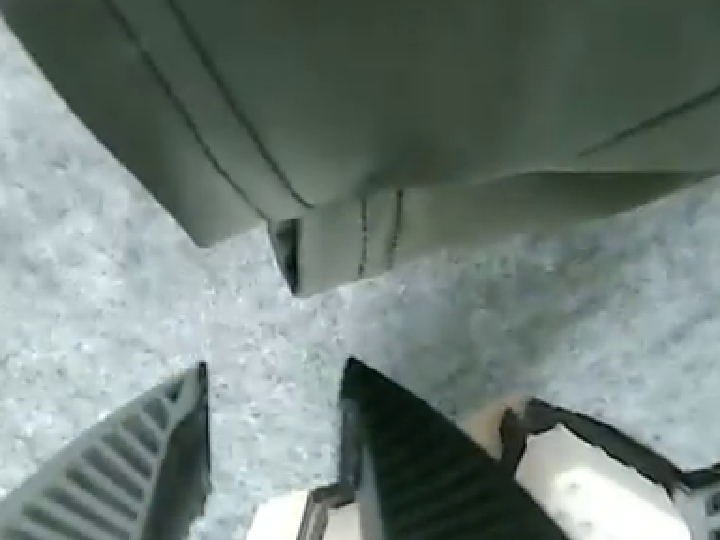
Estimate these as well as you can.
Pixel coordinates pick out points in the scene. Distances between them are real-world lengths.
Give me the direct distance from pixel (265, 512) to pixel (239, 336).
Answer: 6.1 cm
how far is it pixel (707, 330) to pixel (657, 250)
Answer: 3.2 cm
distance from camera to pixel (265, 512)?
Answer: 21.7 cm
